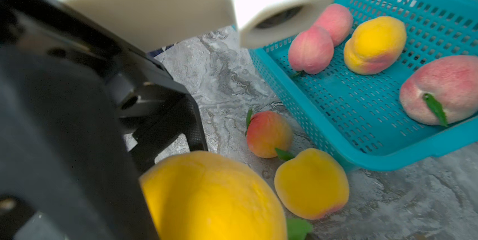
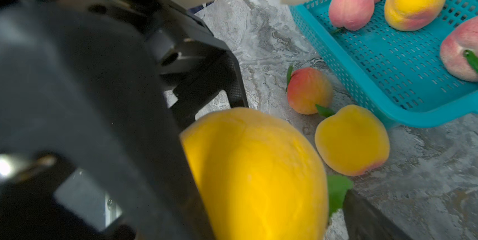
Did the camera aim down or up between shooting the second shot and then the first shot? up
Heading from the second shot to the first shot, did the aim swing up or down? up
